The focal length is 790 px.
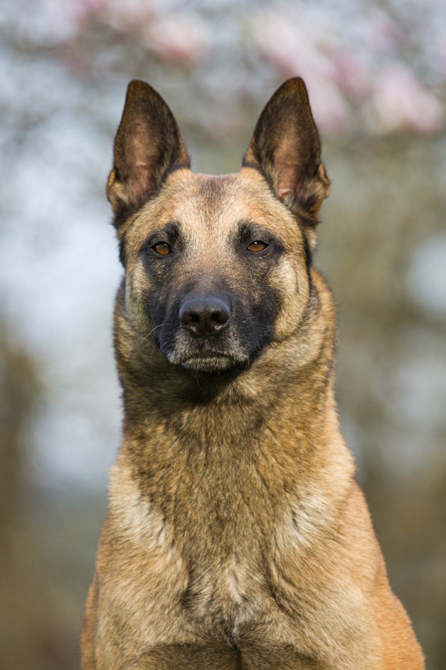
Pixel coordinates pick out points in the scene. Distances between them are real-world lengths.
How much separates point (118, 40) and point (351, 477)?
566cm

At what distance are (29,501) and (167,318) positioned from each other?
8.37 metres

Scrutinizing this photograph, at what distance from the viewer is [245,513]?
3.67 meters

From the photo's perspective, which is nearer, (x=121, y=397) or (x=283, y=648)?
(x=283, y=648)

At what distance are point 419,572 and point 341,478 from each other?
407 inches

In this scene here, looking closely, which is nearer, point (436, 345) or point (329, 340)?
point (329, 340)

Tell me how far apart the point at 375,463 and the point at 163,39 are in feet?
32.4

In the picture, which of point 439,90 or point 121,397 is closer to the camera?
point 121,397

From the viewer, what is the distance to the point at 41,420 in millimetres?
11312

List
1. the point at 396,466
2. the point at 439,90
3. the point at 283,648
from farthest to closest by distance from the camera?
1. the point at 396,466
2. the point at 439,90
3. the point at 283,648

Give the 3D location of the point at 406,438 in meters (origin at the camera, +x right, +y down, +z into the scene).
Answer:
(3.57, 2.01, 15.33)

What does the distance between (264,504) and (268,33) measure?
18.8 feet

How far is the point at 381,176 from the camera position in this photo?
1445 centimetres

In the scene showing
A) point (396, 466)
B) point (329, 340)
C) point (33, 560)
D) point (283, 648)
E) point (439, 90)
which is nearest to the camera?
point (283, 648)

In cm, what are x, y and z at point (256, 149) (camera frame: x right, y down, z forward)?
(19, -107, 454)

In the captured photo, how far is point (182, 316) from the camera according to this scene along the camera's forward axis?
3.66m

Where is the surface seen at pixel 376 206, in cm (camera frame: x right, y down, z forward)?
(296, -249, 1527)

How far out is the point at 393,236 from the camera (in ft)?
50.5

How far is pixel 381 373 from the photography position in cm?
1576

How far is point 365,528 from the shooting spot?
3.82 metres

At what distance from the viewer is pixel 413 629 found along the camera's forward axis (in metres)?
4.01

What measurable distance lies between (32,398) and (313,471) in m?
7.79

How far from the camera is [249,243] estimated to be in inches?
163
